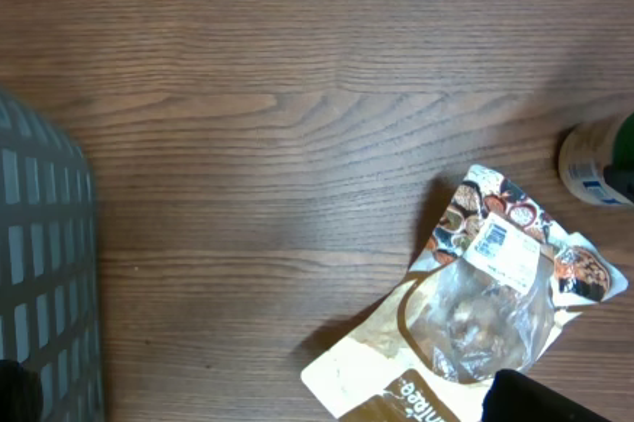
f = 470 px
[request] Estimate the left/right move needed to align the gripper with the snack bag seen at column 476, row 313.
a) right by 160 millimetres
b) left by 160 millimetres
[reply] a
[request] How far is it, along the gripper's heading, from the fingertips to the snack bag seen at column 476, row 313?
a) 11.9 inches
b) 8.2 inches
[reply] b
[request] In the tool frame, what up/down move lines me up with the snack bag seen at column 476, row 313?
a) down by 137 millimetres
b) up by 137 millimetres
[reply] a
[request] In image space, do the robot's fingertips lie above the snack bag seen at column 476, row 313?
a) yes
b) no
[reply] b
